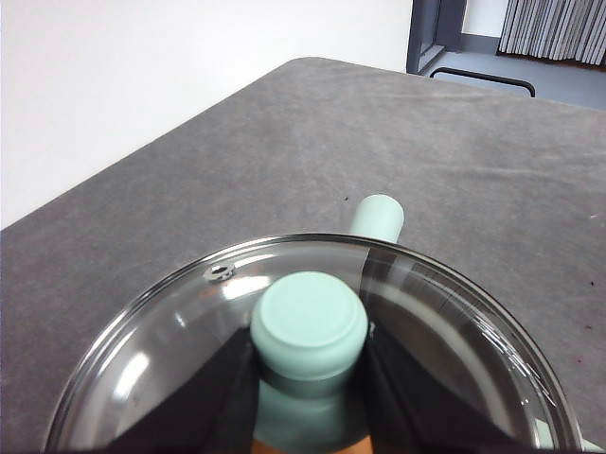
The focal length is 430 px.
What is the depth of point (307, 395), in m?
0.110
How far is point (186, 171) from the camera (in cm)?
52.3
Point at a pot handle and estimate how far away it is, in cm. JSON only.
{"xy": [376, 217], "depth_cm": 26.3}
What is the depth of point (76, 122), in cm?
48.4
